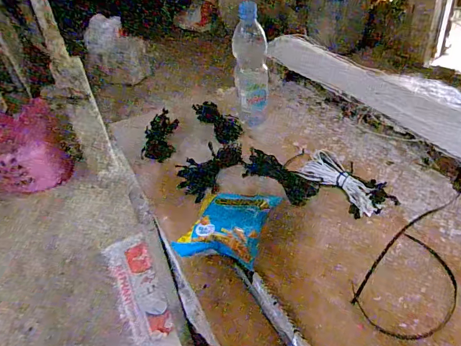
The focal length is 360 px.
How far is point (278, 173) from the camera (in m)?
0.600
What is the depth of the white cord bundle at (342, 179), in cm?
57.2
